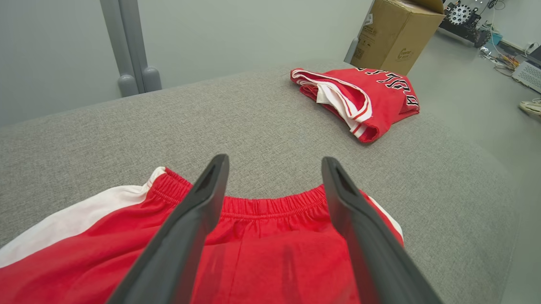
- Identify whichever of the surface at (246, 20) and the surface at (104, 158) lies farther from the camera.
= surface at (246, 20)
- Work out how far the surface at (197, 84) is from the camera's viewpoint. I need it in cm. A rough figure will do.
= 30
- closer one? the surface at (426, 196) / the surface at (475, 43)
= surface at (426, 196)
